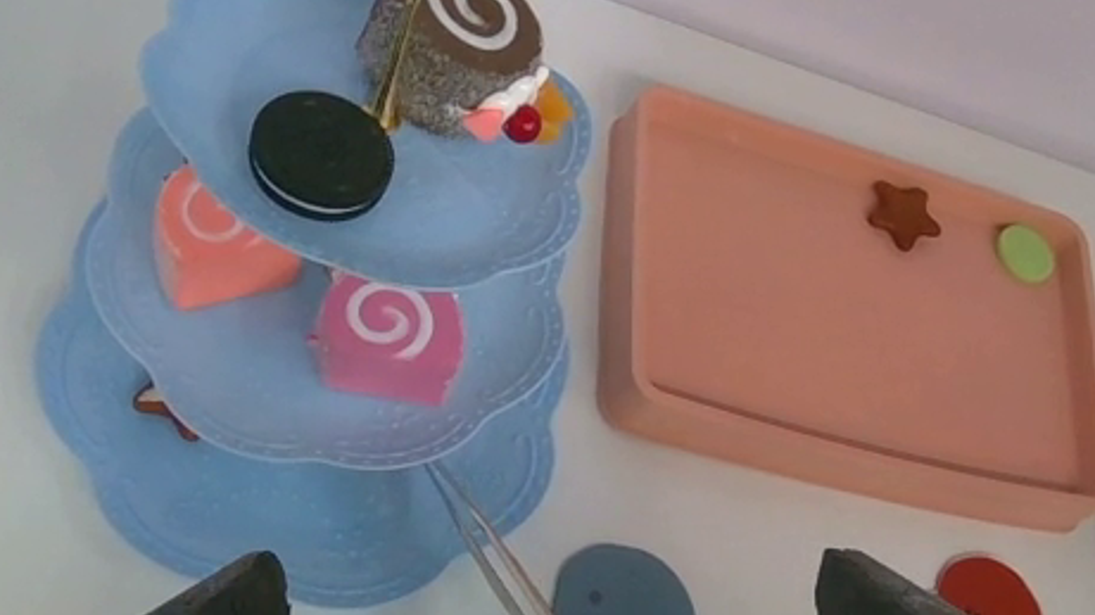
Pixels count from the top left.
Suppose a fan blew on the black cookie from the side that faces away from the centre of the picture. Which way would it get pushed, right or left?
right
If one arm comes in from the left edge of the photo and another from the right, which arm is farther from the black cookie, right or left?
right
